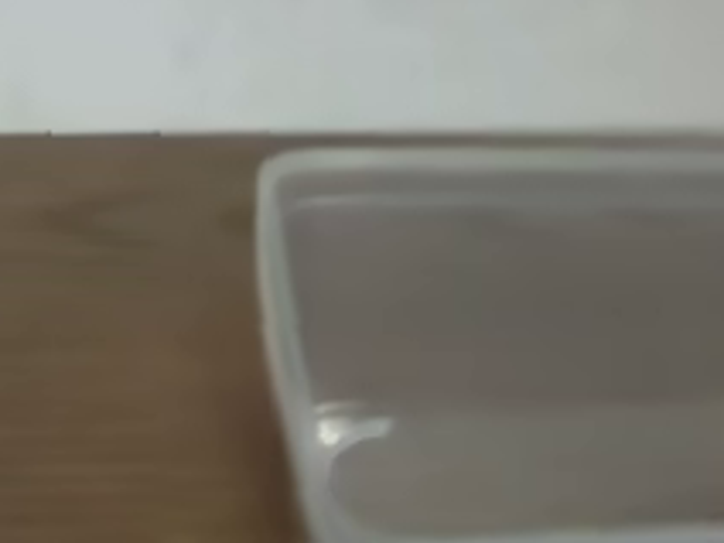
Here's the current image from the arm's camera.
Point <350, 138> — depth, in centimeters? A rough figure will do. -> ~62 centimeters.
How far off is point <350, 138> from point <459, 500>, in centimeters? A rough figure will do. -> ~29 centimeters.
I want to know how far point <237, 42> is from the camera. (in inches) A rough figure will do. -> ~23 inches.
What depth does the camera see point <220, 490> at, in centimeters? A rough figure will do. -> ~38 centimeters.
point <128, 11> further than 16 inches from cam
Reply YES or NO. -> YES.
